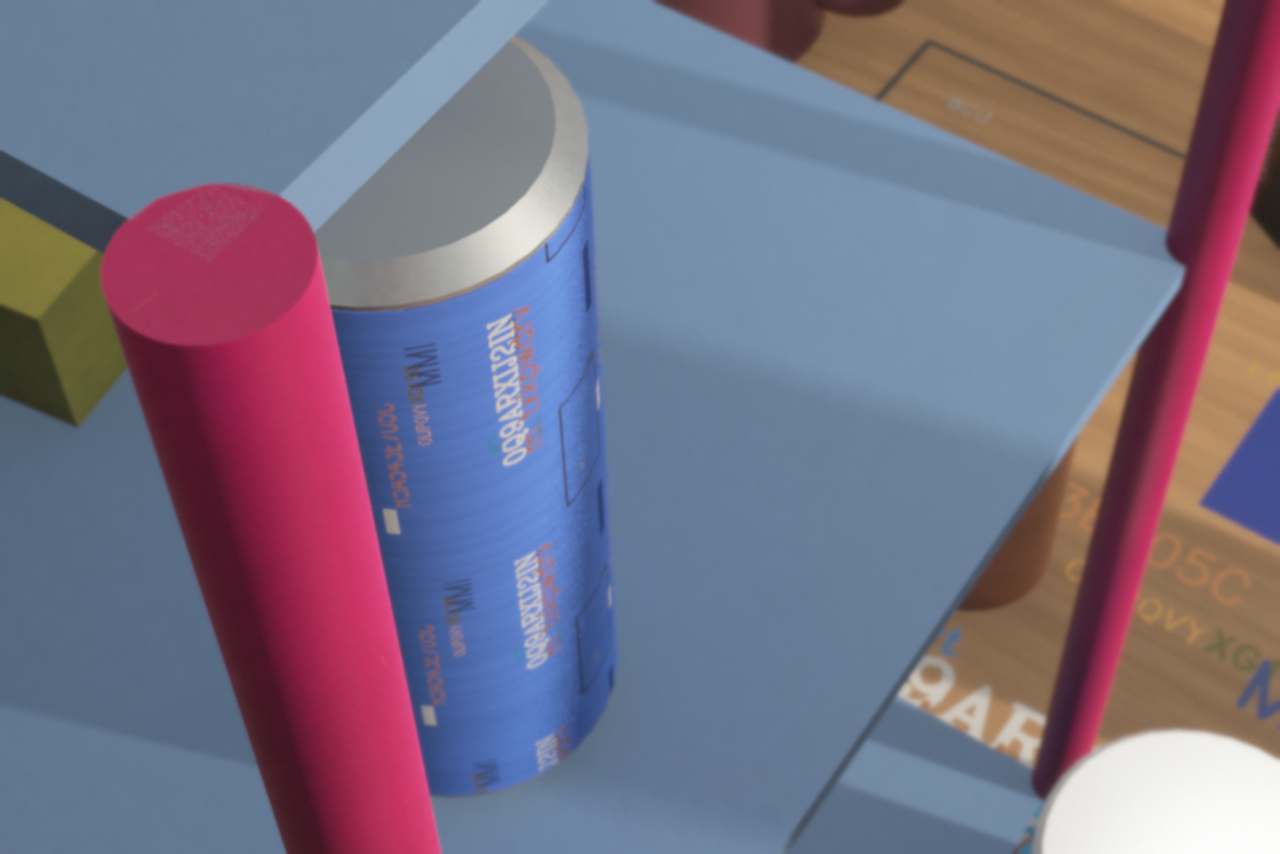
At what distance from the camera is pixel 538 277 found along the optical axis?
27.9 centimetres

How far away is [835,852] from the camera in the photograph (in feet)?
2.01

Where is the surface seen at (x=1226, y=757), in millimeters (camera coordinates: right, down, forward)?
(138, 78, 524)

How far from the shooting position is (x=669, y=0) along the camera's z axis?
77.4cm

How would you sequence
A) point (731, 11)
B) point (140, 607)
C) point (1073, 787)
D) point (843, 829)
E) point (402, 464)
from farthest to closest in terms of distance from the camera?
point (731, 11) → point (843, 829) → point (1073, 787) → point (140, 607) → point (402, 464)

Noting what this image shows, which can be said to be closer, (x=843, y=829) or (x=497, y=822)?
(x=497, y=822)

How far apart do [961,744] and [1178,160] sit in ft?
0.83

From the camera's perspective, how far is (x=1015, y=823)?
0.62 metres

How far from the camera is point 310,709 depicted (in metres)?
0.18

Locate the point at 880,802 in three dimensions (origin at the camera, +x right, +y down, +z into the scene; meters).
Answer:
(0.067, 0.105, 0.623)

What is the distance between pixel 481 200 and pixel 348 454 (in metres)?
0.12

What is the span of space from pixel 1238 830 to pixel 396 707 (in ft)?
1.21

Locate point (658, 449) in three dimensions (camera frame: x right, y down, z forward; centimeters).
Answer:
(0.3, 0.4, 41.8)

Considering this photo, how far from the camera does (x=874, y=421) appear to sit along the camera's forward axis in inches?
16.56

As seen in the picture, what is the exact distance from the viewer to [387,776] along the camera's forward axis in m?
0.19

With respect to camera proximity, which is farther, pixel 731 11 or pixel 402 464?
pixel 731 11

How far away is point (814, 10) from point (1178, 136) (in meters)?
0.14

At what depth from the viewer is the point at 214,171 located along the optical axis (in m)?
0.15

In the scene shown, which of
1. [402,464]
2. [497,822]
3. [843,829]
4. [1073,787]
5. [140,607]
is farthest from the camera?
[843,829]

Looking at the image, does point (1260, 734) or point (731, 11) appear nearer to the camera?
point (1260, 734)

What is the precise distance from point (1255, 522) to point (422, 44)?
1.862 ft

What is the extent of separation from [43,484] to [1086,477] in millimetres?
377

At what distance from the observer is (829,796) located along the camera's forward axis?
0.62 metres
